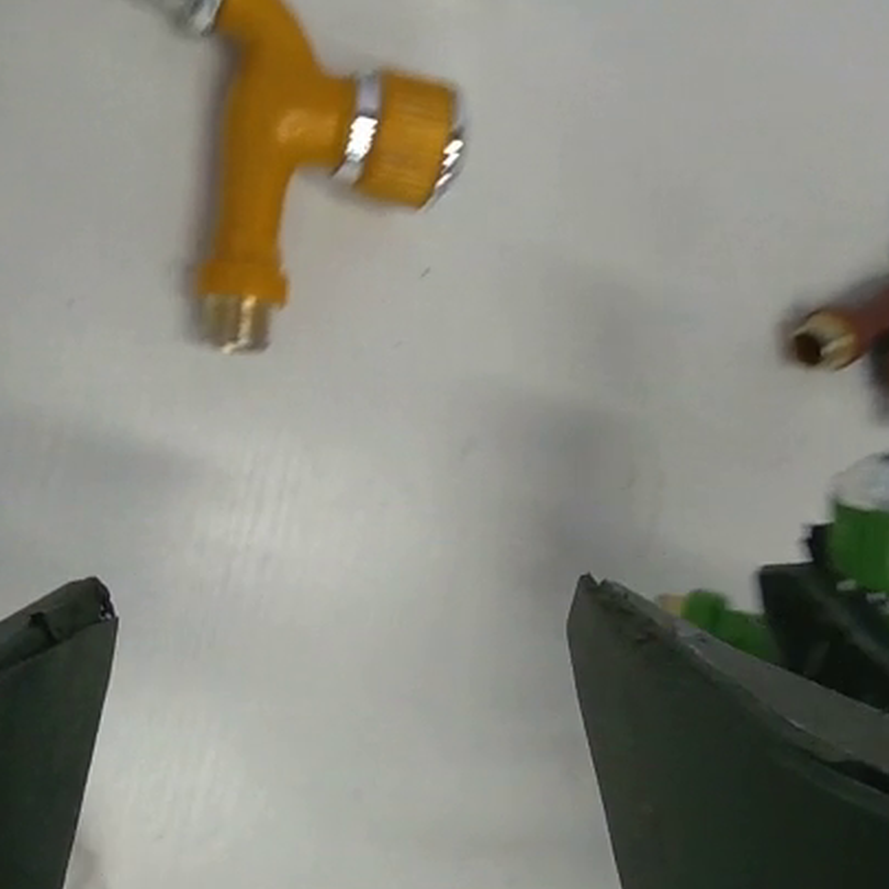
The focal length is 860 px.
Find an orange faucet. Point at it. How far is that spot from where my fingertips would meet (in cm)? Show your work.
Where the fingertips would meet: pixel (342, 600), depth ≈ 14.9 cm
Orange faucet: pixel (387, 126), depth ≈ 24.4 cm
Ahead = object depth − fingertip depth = 24.4 − 14.9 = 9.5 cm
Right of the fingertips ≈ 1.2 cm
Down from the fingertips ≈ -12.4 cm
Total distance = √(ahead² + right² + down²) = √(9.5² + 1.2² + (-12.4)²) = 15.7 cm
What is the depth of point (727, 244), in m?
0.35
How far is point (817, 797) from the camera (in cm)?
7.3
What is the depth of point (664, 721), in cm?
10.7
